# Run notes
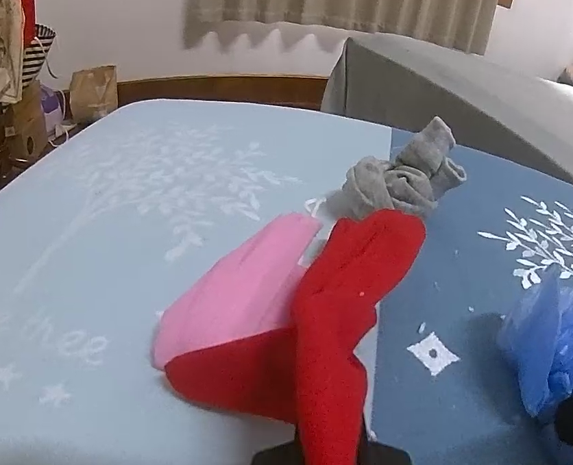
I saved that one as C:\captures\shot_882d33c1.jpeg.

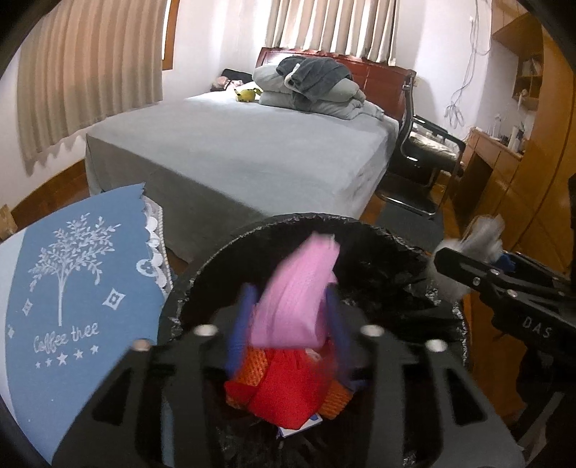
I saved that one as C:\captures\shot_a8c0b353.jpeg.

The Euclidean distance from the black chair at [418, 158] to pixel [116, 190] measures 157 centimetres.
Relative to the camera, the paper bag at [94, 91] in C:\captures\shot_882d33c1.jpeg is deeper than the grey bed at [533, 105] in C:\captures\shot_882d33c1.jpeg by 76 centimetres.
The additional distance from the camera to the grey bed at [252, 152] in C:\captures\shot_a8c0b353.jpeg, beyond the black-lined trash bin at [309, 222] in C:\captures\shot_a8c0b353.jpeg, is 31 centimetres.
